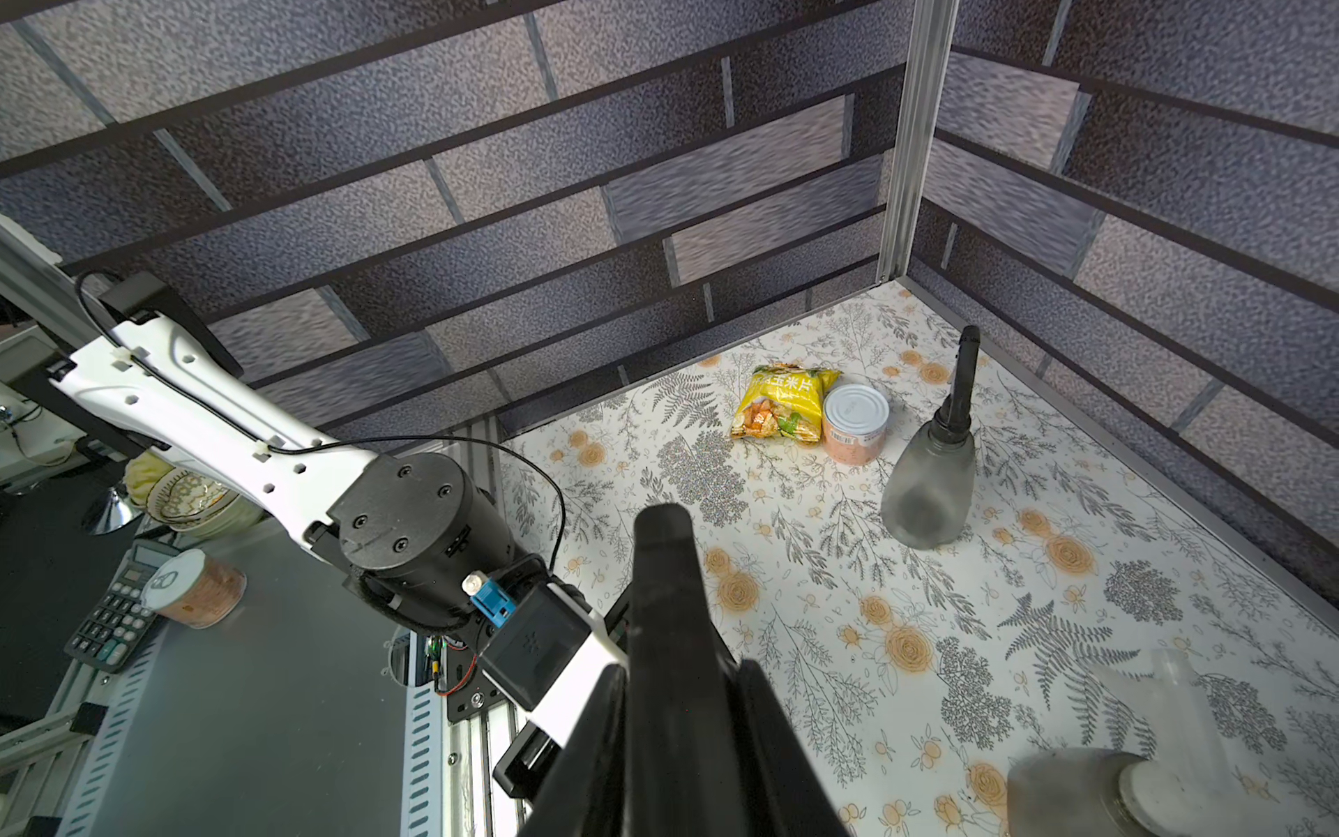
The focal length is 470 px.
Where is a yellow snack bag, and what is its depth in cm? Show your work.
Location: (783, 396)
Edge pixels: (781, 435), (790, 364)
Apparent span = sqrt((790 - 781)^2 + (435 - 364)^2) = 72 px
True span: about 9.6 cm
Depth = focal length * true span / apparent span = 470 * 9.6 / 72 = 62.7 cm
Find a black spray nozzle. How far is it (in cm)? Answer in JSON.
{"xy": [950, 425], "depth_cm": 41.2}
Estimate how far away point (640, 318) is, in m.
0.740
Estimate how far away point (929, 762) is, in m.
0.400
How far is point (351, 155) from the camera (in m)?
0.485
